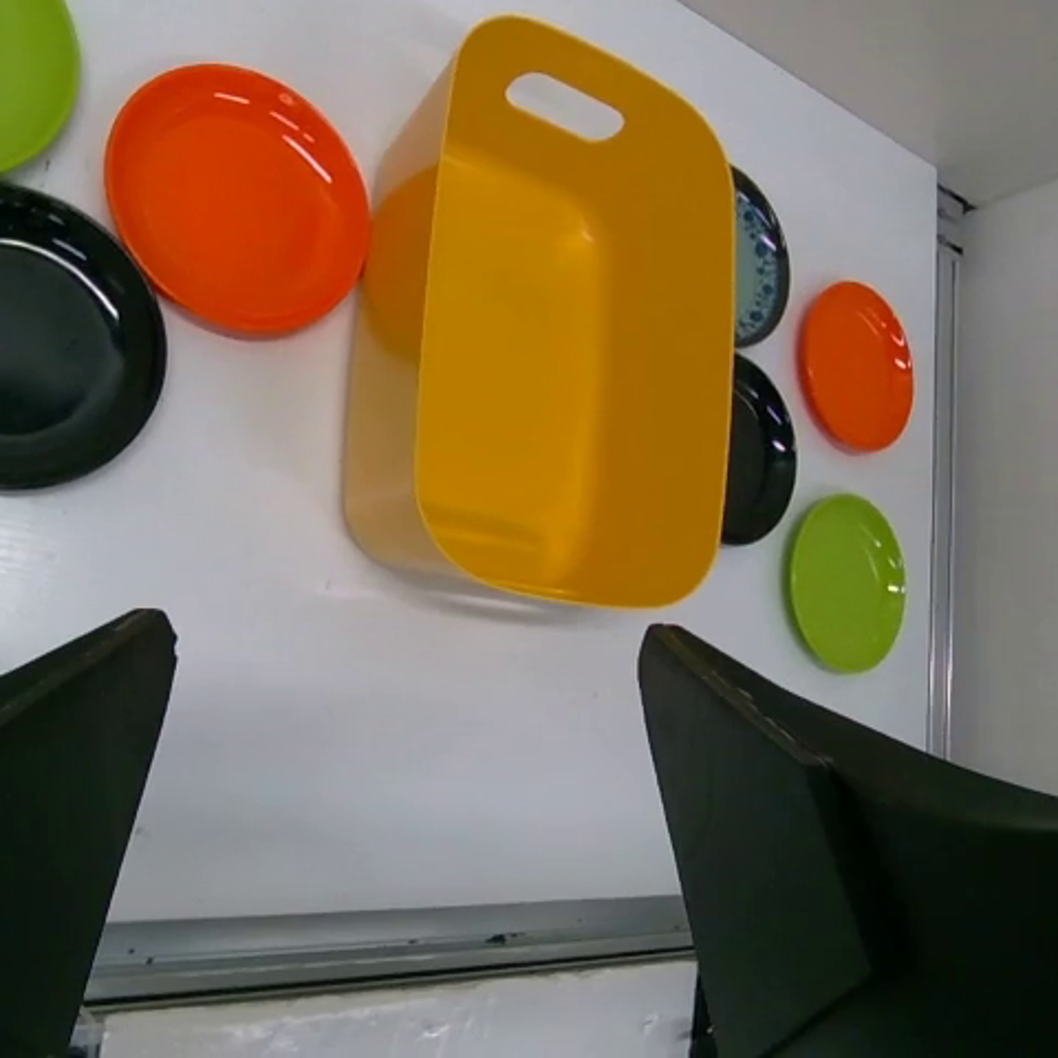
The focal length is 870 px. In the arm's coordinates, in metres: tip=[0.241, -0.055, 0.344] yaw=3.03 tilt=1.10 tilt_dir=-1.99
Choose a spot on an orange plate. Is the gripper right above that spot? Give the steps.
Orange plate: at (239, 197)
Going straight down, the gripper lands at: (85, 643)
Error right in the picture ≈ 0.064 m
Error up in the picture ≈ 0.253 m
Picture right, in the arm's axes = (cos(yaw), sin(yaw)) = (cos(3.03), sin(3.03)) = (-0.994, 0.111)
Picture up, in the arm's axes = (-sin(yaw), cos(yaw)) = (-0.111, -0.994)
Move = error right × picture right + error up × picture up = 0.064 × (-0.994, 0.111) + 0.253 × (-0.111, -0.994) = (-0.092, -0.244) m
New position = tip + move = (0.241, -0.055) + (-0.092, -0.244) = (0.149, -0.299) m
Distance to move = √((-0.092)² + (-0.244)²) = 0.261 m
Lined up (within 0.02 m)? 0.261 ≥ 0.02, so no
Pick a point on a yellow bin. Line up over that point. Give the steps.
Yellow bin: at (536, 446)
Going straight down, the gripper lands at: (85, 643)
Error right in the picture ≈ 0.276 m
Error up in the picture ≈ 0.136 m
Picture right, in the arm's axes = (cos(yaw), sin(yaw)) = (cos(3.03), sin(3.03)) = (-0.994, 0.111)
Picture up, in the arm's axes = (-sin(yaw), cos(yaw)) = (-0.111, -0.994)
Move = error right × picture right + error up × picture up = 0.276 × (-0.994, 0.111) + 0.136 × (-0.111, -0.994) = (-0.289, -0.105) m
New position = tip + move = (0.241, -0.055) + (-0.289, -0.105) = (-0.048, -0.160) m
Distance to move = √((-0.289)² + (-0.105)²) = 0.307 m
Lined up to begin with (within 0.02 m)? 0.307 ≥ 0.02, so no
